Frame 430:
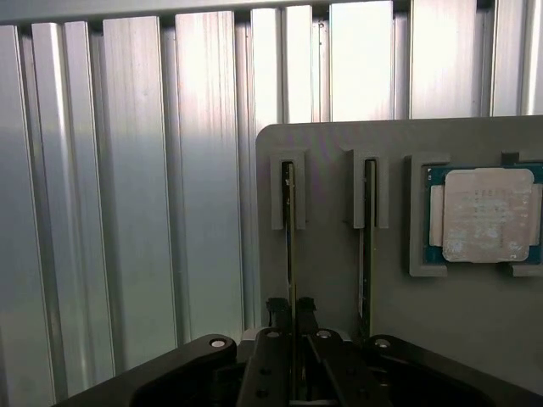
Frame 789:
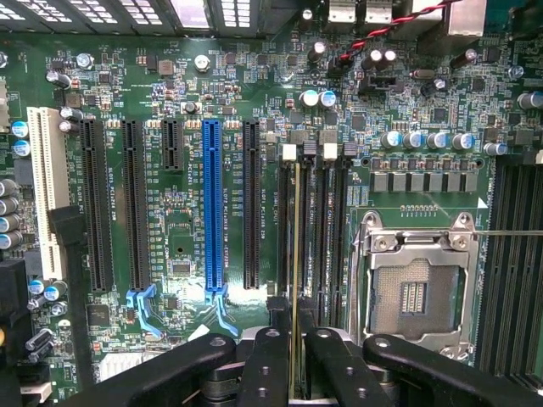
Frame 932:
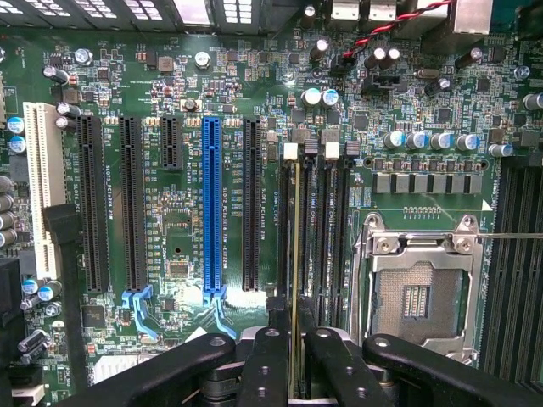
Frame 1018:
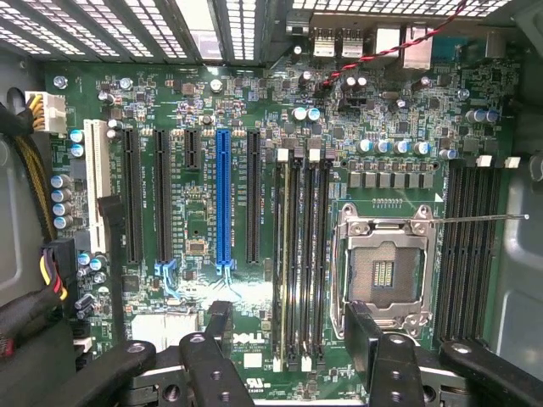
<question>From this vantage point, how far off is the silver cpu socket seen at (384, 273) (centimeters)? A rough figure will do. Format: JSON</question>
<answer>{"result_cm": 25}</answer>
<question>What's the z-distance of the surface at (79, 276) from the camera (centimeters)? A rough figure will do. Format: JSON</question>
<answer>{"result_cm": 23}</answer>
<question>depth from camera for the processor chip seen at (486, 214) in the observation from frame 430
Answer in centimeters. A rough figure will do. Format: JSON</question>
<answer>{"result_cm": 14}</answer>
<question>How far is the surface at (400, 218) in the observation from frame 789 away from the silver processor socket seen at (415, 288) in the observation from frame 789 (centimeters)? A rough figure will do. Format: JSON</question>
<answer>{"result_cm": 4}</answer>
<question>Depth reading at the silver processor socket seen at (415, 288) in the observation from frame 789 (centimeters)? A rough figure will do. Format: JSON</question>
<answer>{"result_cm": 20}</answer>
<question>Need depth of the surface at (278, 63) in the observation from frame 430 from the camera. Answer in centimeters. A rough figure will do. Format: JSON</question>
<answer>{"result_cm": 17}</answer>
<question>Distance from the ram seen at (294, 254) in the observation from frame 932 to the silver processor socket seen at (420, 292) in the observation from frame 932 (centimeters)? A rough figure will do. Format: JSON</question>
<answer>{"result_cm": 8}</answer>
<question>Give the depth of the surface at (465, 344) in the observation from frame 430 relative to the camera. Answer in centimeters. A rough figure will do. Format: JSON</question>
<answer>{"result_cm": 17}</answer>
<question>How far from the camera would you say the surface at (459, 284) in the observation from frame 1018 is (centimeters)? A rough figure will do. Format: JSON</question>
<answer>{"result_cm": 25}</answer>
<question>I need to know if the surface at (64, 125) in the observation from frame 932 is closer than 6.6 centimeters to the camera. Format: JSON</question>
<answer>{"result": false}</answer>
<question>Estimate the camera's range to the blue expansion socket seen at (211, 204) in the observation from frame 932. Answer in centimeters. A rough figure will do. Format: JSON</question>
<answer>{"result_cm": 18}</answer>
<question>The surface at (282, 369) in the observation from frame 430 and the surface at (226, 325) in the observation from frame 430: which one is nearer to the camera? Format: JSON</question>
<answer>{"result": "surface at (282, 369) in the observation from frame 430"}</answer>
